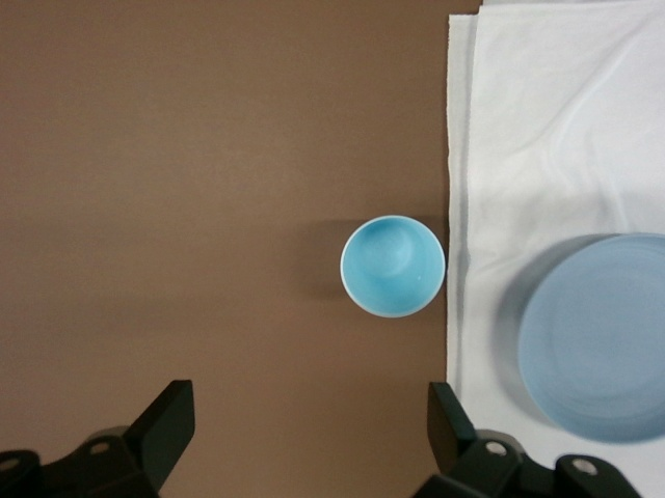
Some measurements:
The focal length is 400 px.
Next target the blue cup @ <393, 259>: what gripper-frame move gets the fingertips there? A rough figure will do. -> 6cm to the right, 4cm up and 22cm forward
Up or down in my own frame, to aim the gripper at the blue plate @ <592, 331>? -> down
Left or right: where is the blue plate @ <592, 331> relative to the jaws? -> right
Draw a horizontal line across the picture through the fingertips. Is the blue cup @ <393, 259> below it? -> no
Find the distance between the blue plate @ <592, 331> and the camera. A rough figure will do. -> 37cm
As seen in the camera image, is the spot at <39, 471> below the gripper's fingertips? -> yes
